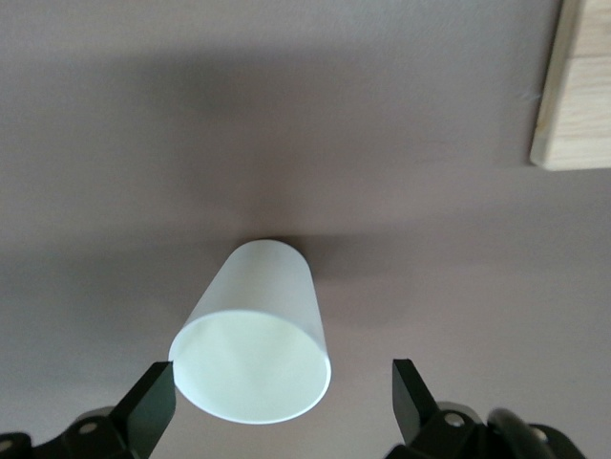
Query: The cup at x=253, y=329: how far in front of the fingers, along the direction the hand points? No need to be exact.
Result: Around 6 centimeters.
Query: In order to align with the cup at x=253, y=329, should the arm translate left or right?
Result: Left.
